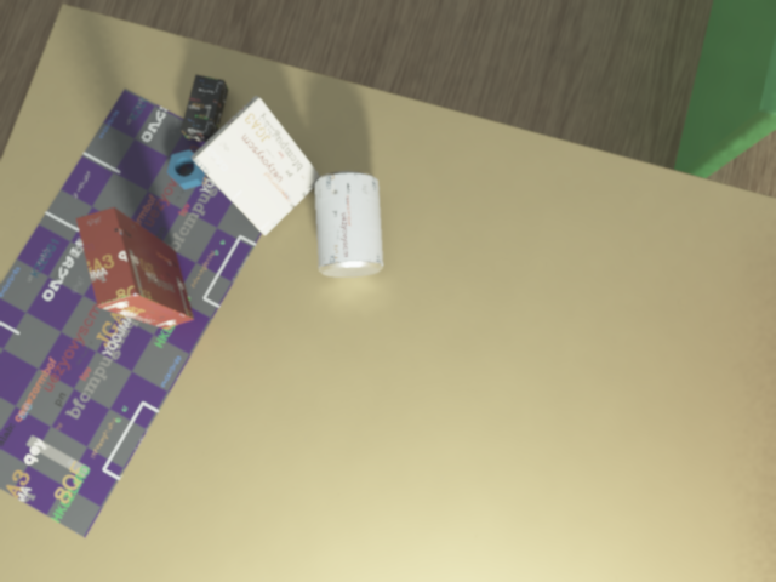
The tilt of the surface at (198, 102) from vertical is 90 degrees.
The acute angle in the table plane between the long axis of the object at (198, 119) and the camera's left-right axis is 78 degrees.
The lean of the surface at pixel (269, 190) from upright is 38 degrees.
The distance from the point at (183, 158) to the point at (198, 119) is 50 millimetres.
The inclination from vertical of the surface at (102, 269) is 90 degrees.
